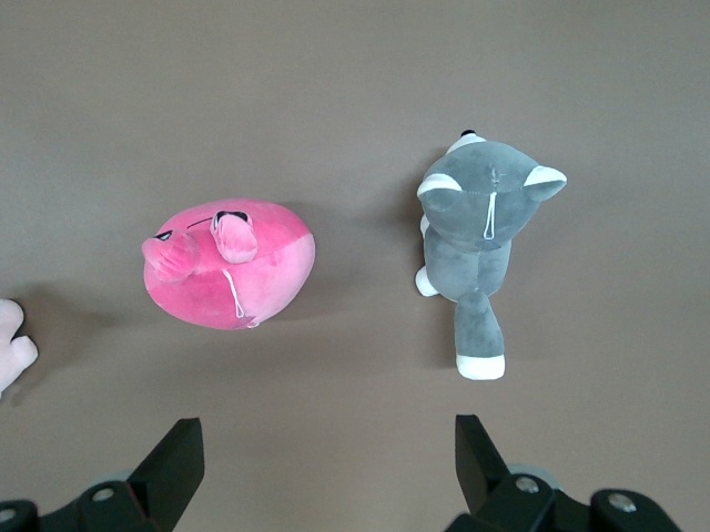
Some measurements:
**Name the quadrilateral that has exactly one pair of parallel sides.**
A trapezoid (trapezium)

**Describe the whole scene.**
Soft plush toys lie on a plain grey-brown surface, including a round pink one and a grey-blue one with white-tipped ears and tail. Part of a white object shows at the left edge. Two dark gripper fingers reach in from the bottom of the view.

**In this image, which is closer: the surface at (x=277, y=292) or the surface at (x=686, y=166)?**
surface at (x=277, y=292)

**From where the camera stands, is the piglet plush near (x=12, y=355) or the surface at (x=246, y=239) closer?**
surface at (x=246, y=239)

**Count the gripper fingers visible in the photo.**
There are two gripper fingers visible.

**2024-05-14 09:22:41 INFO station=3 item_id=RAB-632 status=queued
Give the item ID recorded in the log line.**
The item ID is RAB-632.

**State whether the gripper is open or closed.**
The gripper is open.

